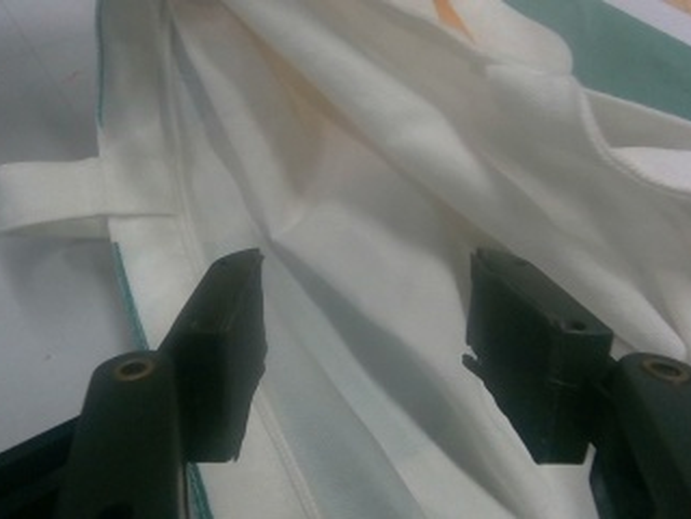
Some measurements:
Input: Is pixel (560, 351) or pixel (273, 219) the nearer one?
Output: pixel (560, 351)
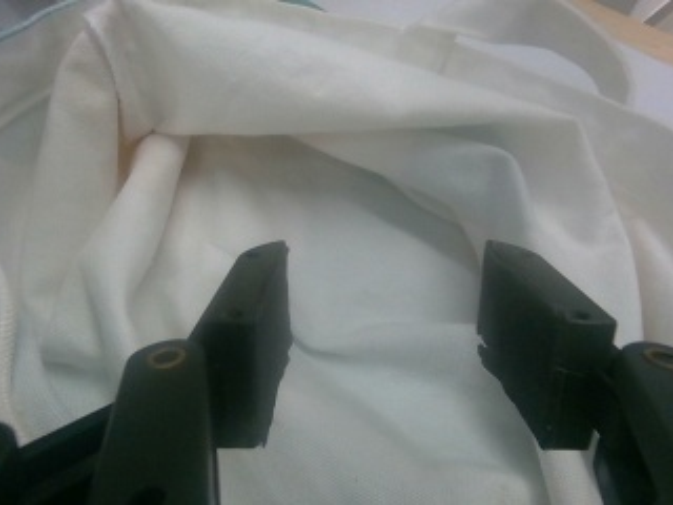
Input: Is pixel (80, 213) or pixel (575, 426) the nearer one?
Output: pixel (575, 426)
